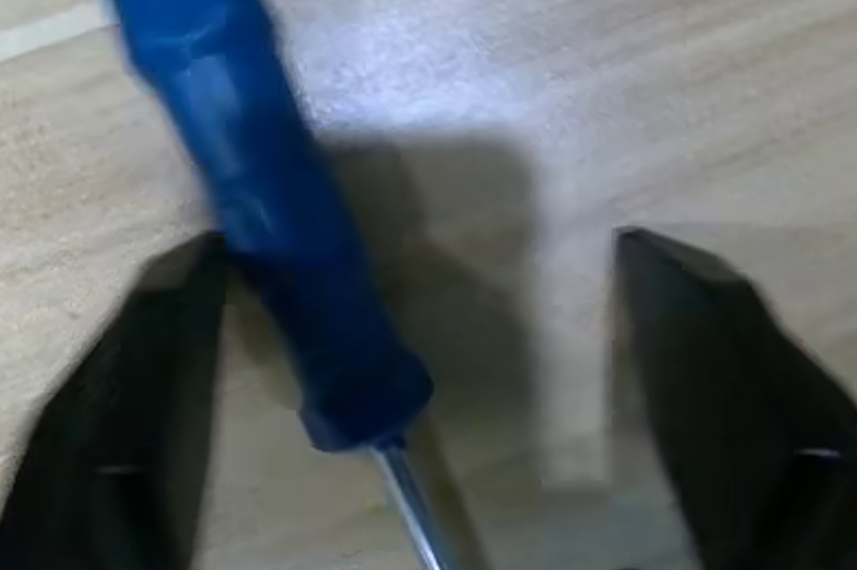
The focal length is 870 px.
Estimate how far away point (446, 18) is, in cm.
12.5
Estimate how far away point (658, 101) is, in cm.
12.7
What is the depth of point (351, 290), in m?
0.12
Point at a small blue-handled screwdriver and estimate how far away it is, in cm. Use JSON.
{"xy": [198, 27], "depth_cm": 11.3}
